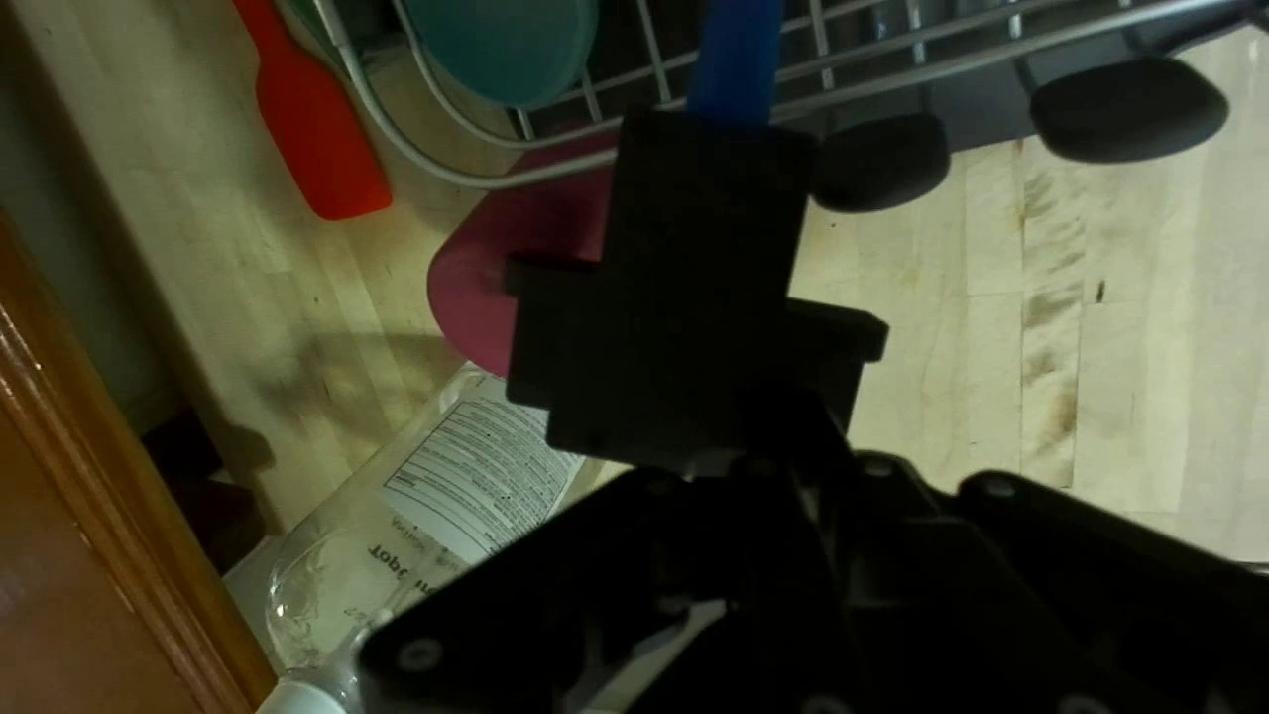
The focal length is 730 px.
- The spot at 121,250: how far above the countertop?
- 0.0 centimetres
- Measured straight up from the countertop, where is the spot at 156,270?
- 0.0 centimetres
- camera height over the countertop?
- 34.1 centimetres
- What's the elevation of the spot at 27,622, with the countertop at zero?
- 16.1 centimetres
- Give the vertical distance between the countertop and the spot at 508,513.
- 11.3 centimetres
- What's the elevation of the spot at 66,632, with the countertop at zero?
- 16.0 centimetres
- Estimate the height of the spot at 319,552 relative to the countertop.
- 17.0 centimetres
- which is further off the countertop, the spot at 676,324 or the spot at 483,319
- the spot at 676,324
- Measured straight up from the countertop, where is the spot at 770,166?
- 17.7 centimetres
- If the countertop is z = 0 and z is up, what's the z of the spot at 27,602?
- 16.1 centimetres
